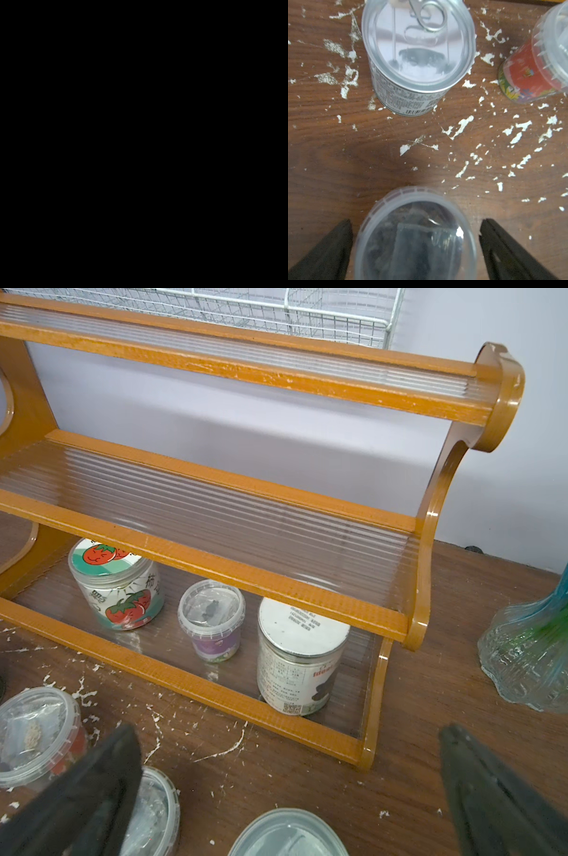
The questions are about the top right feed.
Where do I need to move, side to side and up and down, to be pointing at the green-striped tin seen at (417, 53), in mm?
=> You'd go 1 millimeter to the right and 88 millimeters up.
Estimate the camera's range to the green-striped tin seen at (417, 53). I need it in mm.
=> About 102 millimeters.
